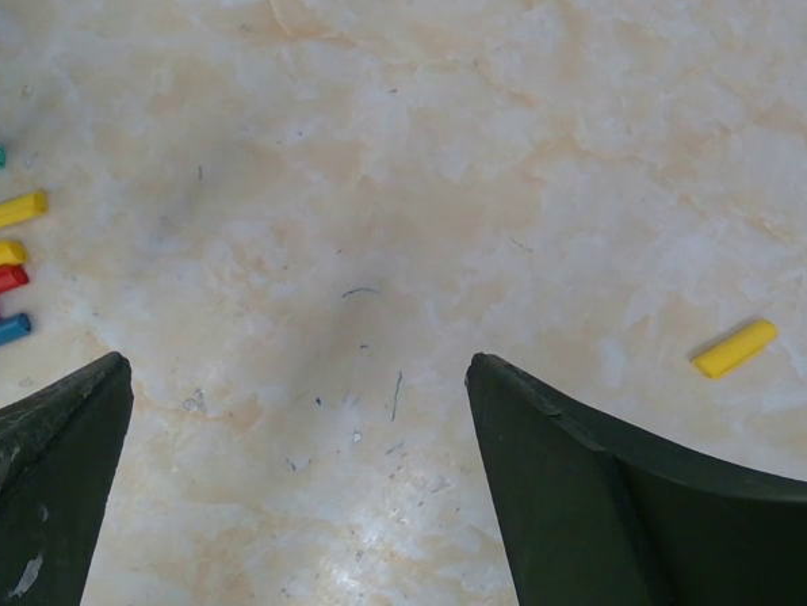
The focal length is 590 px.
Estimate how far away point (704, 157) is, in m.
0.304
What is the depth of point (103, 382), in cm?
12.7
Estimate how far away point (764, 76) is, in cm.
30.8
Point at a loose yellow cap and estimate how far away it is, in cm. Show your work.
Location: (734, 349)
Edge pixels: (702, 371), (775, 326)
Size in the image = √((775 − 702)² + (371 − 326)²) = 86 px
Real size ≈ 4.4 cm
Distance = focal length × real size ÷ size in the image = 590 × 4.4 ÷ 86 = 30.2 cm
